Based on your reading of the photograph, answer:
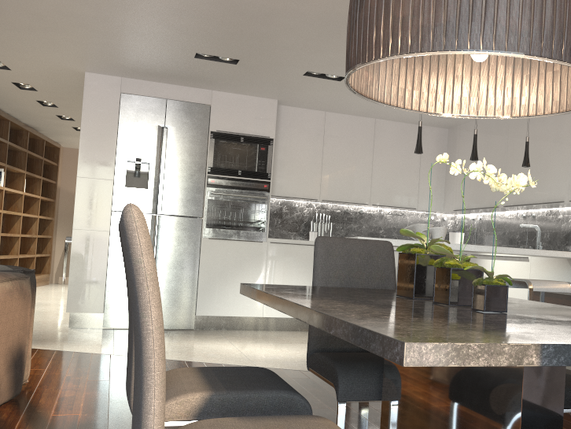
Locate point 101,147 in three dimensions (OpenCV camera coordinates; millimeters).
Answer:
(-1777, -655, 7229)

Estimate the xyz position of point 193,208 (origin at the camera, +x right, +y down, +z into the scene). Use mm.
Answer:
(-927, -62, 7411)

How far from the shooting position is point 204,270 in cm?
741

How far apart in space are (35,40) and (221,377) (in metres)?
4.85

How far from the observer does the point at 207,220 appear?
744 cm

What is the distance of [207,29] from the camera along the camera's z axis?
212 inches

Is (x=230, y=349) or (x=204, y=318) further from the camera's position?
(x=204, y=318)

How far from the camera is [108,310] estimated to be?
23.6 ft

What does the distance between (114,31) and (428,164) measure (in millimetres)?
4070

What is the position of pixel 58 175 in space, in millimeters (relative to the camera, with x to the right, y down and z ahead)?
(-4030, -702, 13372)

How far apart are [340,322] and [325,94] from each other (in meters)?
5.92

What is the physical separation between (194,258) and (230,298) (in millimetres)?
562

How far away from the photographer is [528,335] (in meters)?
1.29

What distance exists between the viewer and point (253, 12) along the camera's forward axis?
4.87 m

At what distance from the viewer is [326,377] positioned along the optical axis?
2648 mm

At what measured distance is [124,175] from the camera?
23.9 feet

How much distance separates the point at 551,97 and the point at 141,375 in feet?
4.81

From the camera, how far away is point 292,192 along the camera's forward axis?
7.90 metres

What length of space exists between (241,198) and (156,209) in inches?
34.1

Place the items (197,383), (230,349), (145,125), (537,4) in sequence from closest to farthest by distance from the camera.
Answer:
(537,4) → (197,383) → (230,349) → (145,125)

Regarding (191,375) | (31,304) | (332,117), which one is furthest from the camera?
(332,117)

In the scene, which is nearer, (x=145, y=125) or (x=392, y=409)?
(x=392, y=409)
